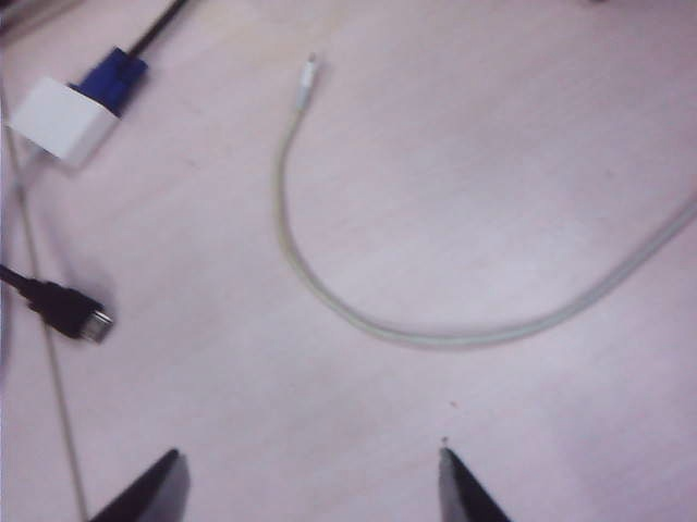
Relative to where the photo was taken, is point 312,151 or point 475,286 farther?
point 312,151

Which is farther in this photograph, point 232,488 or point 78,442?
point 78,442

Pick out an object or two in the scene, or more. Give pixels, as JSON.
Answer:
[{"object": "cable", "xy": [359, 321]}]

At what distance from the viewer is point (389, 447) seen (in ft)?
0.636

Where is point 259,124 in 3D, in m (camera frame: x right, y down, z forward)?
(-0.053, -0.074, 0.266)

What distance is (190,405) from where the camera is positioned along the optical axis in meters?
0.220

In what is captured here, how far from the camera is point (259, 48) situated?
287 millimetres

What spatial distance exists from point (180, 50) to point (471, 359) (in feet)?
0.820

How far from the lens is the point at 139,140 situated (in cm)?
28.3

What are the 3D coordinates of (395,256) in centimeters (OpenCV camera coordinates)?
(1.7, -0.3, 22.1)

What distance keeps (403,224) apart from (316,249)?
0.042 metres

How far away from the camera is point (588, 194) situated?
0.210m

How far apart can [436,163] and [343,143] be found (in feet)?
0.161

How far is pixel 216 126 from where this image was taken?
0.273 meters

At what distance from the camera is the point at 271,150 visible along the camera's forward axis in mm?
259

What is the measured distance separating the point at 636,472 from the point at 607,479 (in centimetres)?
1.0

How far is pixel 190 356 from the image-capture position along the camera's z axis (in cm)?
22.8

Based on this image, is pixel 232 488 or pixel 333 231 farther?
pixel 333 231
